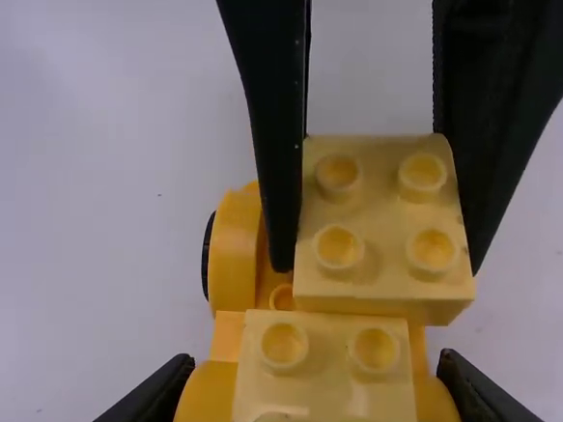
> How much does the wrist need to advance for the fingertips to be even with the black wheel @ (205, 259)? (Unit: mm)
8 millimeters.
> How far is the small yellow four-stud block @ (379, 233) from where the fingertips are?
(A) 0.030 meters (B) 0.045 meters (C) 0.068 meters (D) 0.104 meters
B
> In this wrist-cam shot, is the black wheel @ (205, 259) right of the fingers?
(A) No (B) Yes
A
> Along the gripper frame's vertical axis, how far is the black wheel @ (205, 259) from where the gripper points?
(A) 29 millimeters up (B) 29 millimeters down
A
